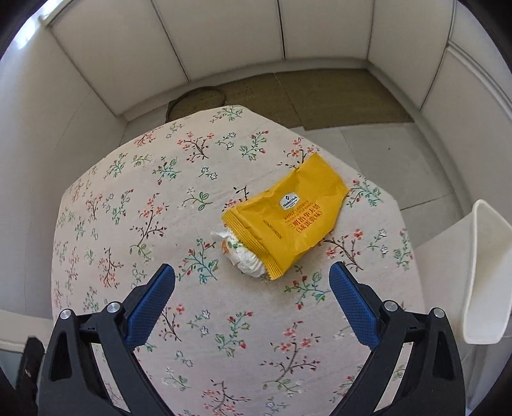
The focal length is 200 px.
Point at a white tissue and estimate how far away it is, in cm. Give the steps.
Pixel: (244, 259)
Edge pixels: (217, 232), (260, 276)
Apparent size = √((260 - 217)² + (276 - 232)²) = 62 px
Actual size ≈ 5.5 cm
Depth = focal length × actual size / apparent size = 200 × 5.5 / 62 = 17.7 cm
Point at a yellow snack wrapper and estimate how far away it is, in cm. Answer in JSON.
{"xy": [278, 224], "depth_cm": 17.7}
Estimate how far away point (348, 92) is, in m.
0.61
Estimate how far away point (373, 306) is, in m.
0.07
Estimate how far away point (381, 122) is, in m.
0.54
